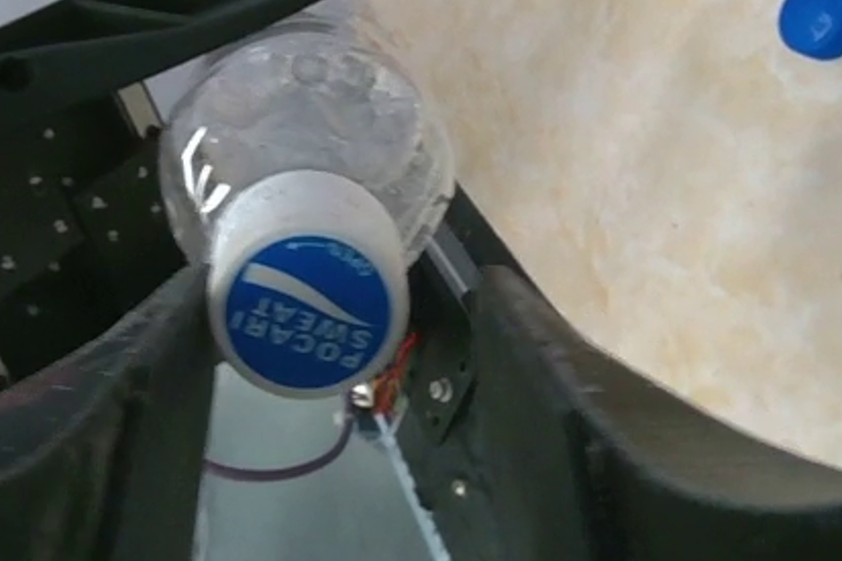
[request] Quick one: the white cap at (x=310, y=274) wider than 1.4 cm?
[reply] yes
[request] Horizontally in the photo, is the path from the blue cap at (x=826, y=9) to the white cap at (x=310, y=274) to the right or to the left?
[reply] left
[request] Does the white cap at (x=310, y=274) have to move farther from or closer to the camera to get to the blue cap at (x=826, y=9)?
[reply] farther
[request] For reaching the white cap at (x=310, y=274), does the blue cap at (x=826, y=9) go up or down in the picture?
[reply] down
